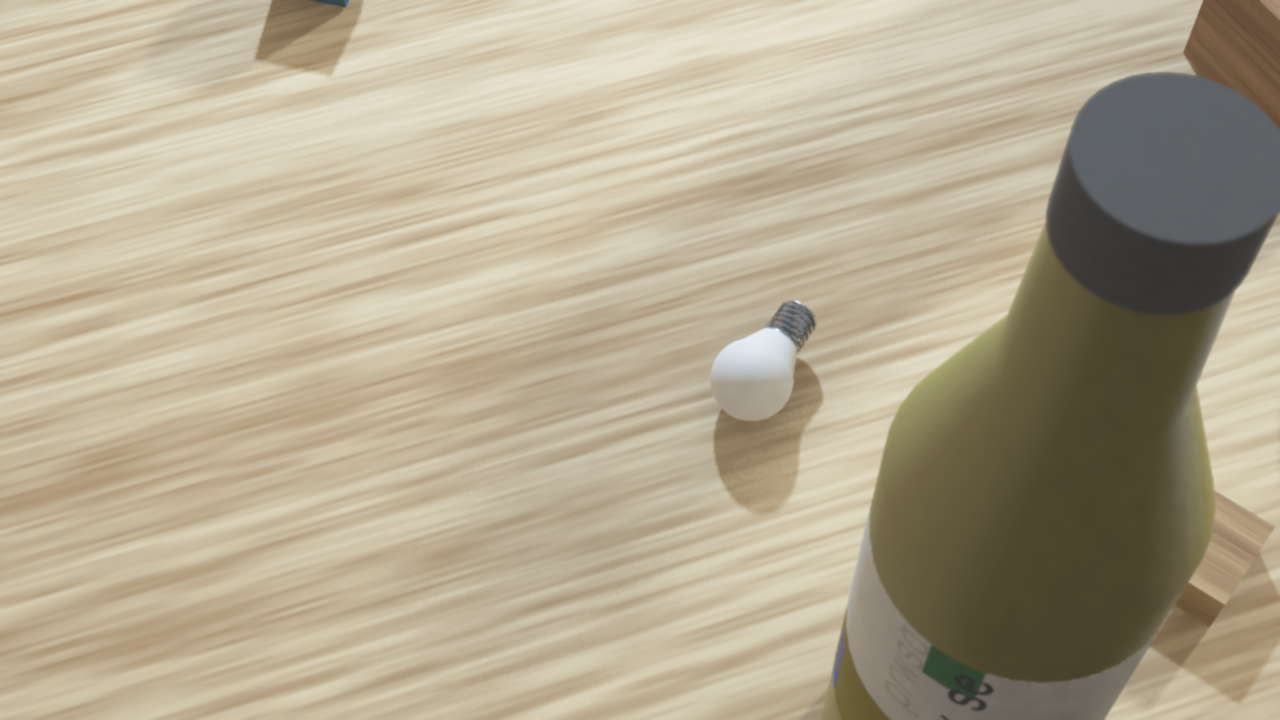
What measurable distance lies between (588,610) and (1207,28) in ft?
0.87

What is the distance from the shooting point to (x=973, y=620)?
0.31 metres

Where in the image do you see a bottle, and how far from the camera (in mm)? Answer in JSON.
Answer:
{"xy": [1066, 431], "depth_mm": 274}

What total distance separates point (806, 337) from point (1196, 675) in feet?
0.44

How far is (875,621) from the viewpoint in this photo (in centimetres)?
34.4

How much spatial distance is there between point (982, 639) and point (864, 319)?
0.656 feet

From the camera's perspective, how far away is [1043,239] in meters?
0.26

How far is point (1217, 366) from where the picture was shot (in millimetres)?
493

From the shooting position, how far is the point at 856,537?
0.46m

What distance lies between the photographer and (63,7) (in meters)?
0.57

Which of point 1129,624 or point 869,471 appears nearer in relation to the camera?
point 1129,624

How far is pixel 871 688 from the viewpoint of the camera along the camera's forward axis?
0.36 meters

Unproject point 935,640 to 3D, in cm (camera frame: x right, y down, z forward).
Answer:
(5.5, 5.2, 32.2)

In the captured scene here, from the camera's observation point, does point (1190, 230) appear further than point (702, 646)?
No

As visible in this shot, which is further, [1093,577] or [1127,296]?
[1093,577]

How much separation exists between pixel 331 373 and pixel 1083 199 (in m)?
0.30

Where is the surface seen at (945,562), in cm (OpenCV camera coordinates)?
(5.3, 3.5, 30.3)

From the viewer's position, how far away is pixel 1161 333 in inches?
9.84
